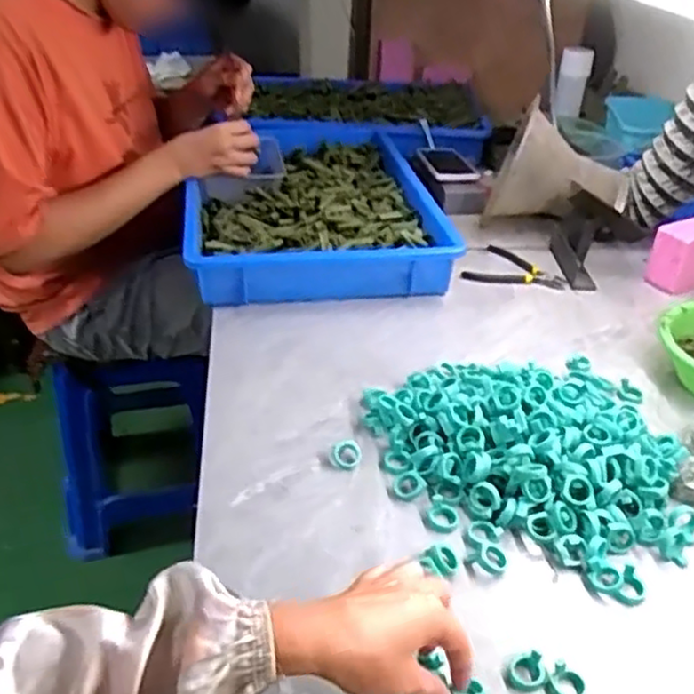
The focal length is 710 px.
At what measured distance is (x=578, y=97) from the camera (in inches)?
62.21

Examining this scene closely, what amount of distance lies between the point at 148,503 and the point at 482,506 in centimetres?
106.6

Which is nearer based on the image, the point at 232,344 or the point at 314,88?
the point at 232,344

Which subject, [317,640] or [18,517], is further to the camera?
[18,517]

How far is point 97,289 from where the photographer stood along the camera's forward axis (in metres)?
1.20

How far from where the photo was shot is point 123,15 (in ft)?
4.32

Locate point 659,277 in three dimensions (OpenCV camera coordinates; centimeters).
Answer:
(46.8, -10.2, 104.0)

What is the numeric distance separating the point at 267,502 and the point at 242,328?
317mm

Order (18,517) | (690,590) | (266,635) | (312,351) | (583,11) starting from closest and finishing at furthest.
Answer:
(266,635) → (690,590) → (312,351) → (583,11) → (18,517)

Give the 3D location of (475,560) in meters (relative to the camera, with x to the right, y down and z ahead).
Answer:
(0.111, 0.182, 0.592)

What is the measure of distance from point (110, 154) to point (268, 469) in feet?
2.45

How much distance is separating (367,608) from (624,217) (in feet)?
2.84

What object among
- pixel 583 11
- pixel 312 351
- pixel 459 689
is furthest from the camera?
pixel 583 11

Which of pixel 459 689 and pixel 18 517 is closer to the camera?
pixel 459 689

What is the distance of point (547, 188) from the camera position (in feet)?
3.77

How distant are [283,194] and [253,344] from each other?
0.38 metres

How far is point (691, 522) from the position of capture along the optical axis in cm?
62.9

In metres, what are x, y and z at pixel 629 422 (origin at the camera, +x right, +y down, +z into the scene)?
(0.284, 0.076, 0.694)

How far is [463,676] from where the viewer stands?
475 millimetres

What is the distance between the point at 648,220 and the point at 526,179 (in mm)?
202

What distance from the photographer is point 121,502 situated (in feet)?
5.02

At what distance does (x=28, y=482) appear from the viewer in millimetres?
1817

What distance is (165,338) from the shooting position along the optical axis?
1.22m
